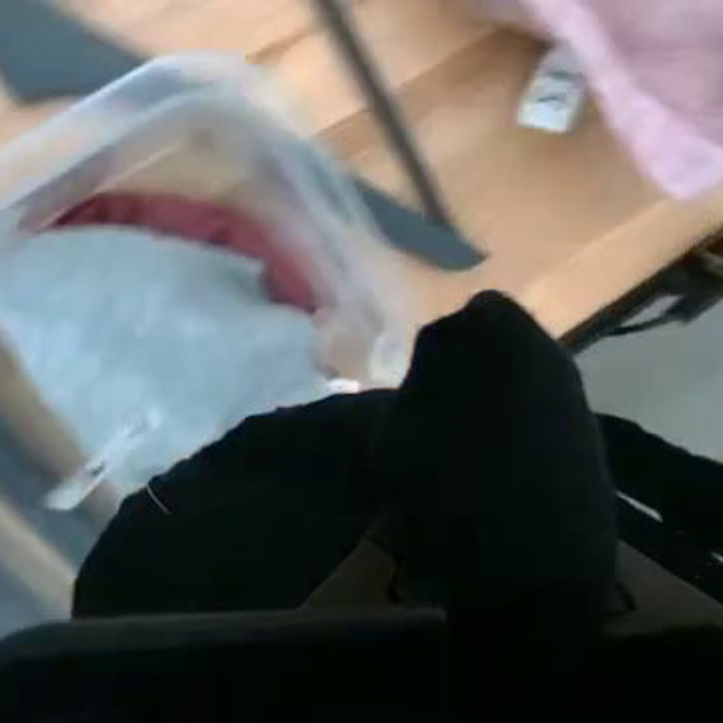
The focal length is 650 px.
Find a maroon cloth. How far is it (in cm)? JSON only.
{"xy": [171, 213], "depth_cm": 32.4}
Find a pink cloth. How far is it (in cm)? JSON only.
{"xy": [689, 61], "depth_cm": 31.6}
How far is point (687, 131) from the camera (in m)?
0.33
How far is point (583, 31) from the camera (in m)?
0.30
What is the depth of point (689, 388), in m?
1.66
